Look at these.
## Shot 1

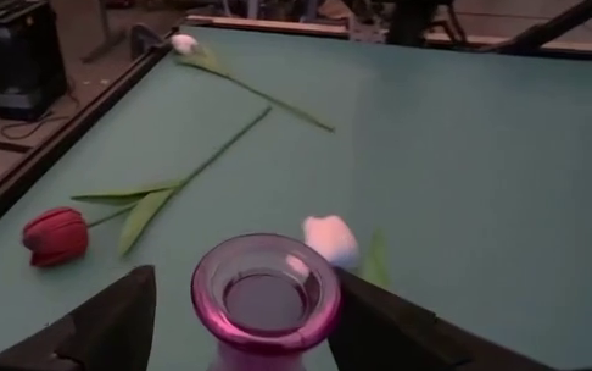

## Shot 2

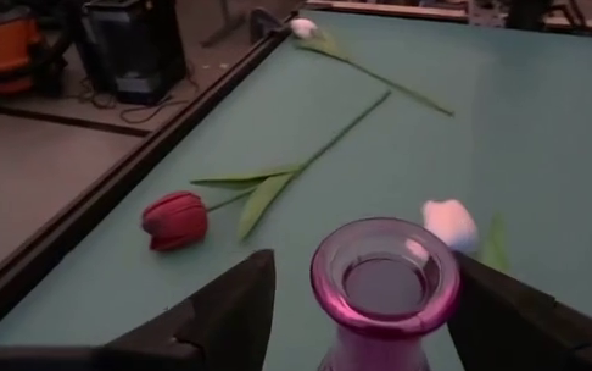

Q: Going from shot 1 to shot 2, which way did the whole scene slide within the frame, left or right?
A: right
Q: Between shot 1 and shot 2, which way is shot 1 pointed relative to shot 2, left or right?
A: right
